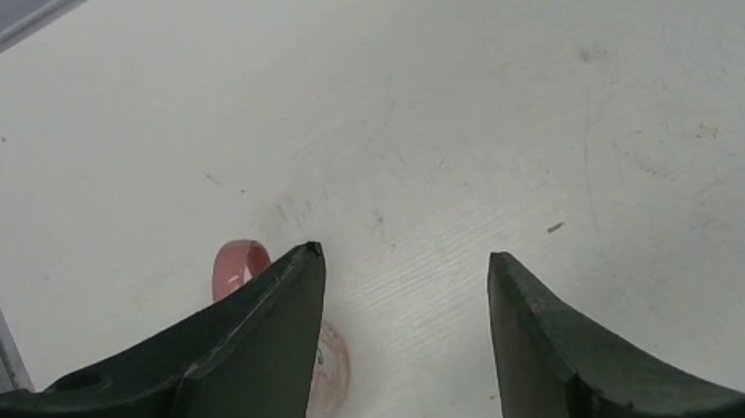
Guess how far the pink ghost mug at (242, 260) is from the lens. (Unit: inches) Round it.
The pink ghost mug at (242, 260) appears at a camera distance of 14 inches.

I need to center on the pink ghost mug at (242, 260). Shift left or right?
From the hand's current position, the pink ghost mug at (242, 260) is to the left.

